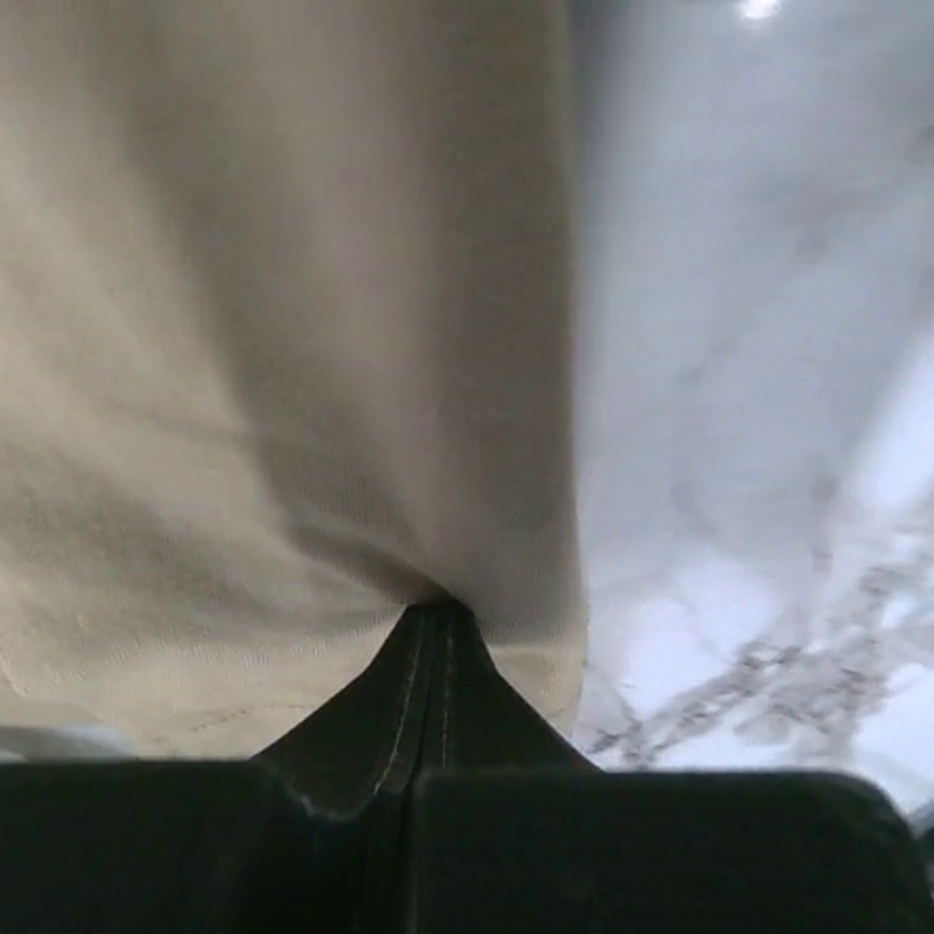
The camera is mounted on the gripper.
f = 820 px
does the gripper need to shift right to line up with the beige cloth near (185, 292)
(yes/no)
no
